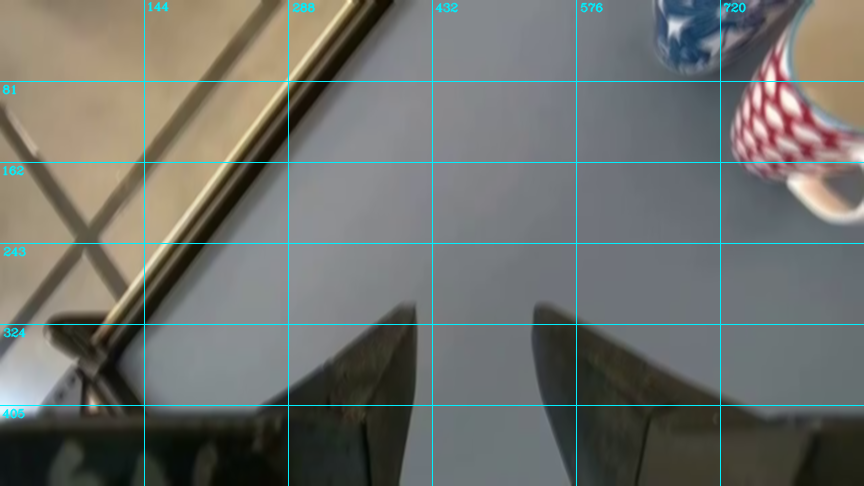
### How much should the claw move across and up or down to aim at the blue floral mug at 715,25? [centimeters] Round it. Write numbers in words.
right by fifteen centimetres, up by nine centimetres

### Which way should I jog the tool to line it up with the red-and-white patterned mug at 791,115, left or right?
right

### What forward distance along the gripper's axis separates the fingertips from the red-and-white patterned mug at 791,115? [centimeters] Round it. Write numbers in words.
twelve centimetres

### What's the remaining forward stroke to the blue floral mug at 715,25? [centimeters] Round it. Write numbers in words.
eighteen centimetres

